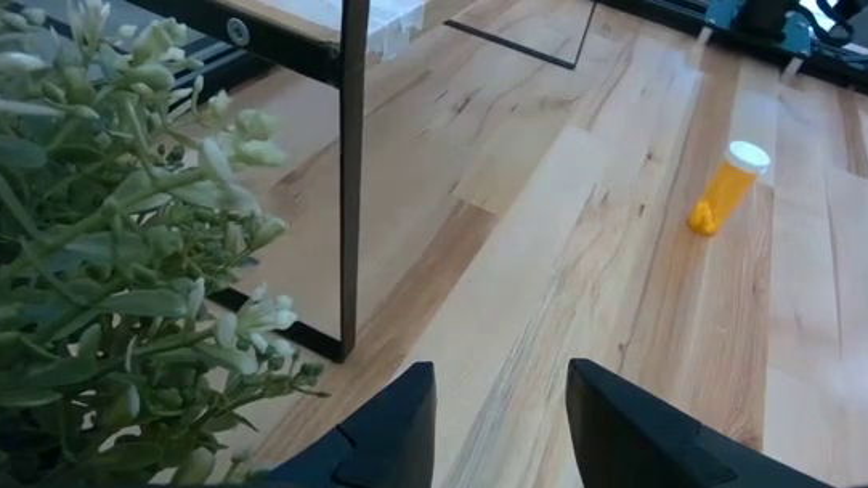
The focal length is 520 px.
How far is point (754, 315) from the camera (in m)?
0.32
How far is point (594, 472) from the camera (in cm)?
9.0
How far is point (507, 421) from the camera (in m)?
0.24
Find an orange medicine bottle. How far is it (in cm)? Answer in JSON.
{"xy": [745, 162], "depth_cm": 31.9}
